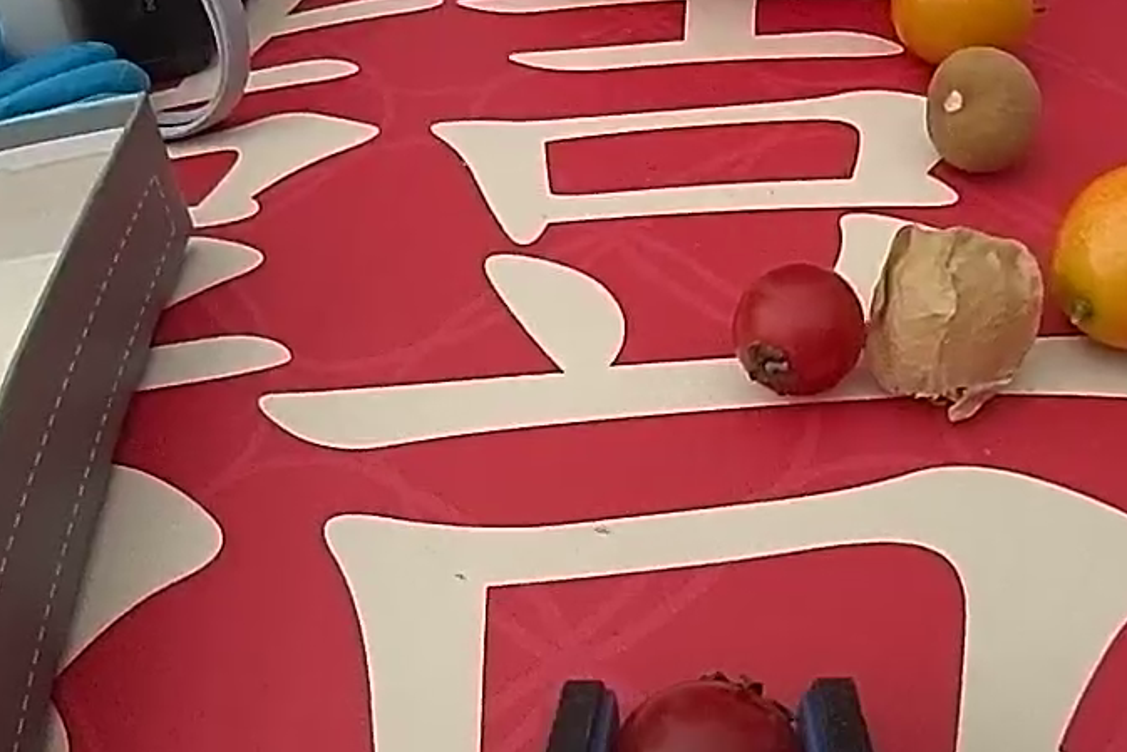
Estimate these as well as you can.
Work out how far the small red fruit at pixel (796, 320) is from the camera's viewpoint.
16.1 cm

Planning a pinch grasp on the small red fruit at pixel (796, 320): how wide is it?
2.1 cm

